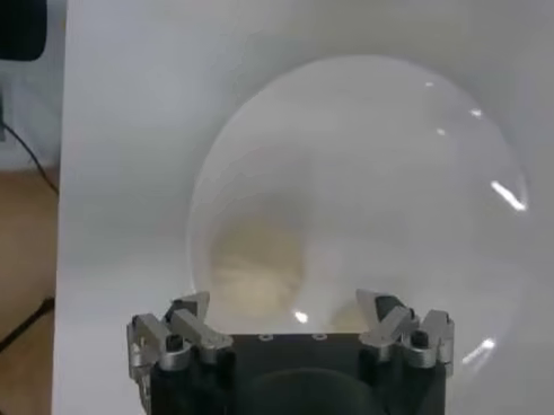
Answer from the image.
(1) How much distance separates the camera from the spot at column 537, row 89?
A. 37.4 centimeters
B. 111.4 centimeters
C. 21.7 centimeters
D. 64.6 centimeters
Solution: A. 37.4 centimeters
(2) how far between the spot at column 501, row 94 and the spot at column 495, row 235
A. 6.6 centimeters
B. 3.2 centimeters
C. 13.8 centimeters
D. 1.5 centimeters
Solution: C. 13.8 centimeters
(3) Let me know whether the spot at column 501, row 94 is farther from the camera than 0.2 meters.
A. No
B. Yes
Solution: B. Yes
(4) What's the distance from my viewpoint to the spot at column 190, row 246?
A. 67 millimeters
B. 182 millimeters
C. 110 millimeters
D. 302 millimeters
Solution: D. 302 millimeters
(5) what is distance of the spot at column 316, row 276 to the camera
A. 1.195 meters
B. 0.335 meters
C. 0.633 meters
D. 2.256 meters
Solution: B. 0.335 meters
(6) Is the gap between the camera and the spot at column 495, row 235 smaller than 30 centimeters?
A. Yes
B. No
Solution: B. No
